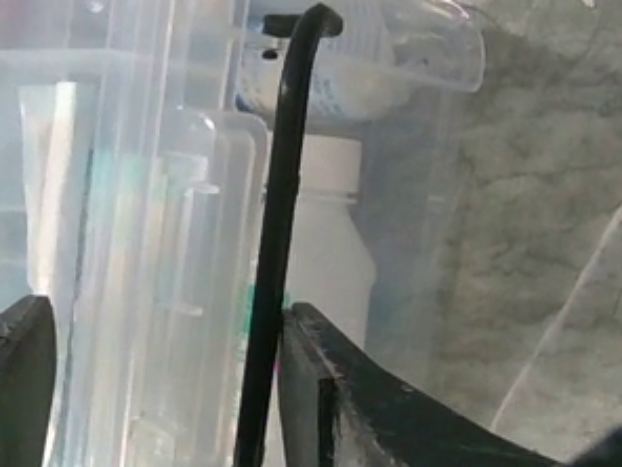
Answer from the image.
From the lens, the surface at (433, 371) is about 25 cm away.
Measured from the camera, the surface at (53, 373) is 14 cm away.
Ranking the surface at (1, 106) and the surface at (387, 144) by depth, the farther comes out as the surface at (387, 144).
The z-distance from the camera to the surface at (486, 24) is 24 cm.
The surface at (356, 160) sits 25 cm from the camera.
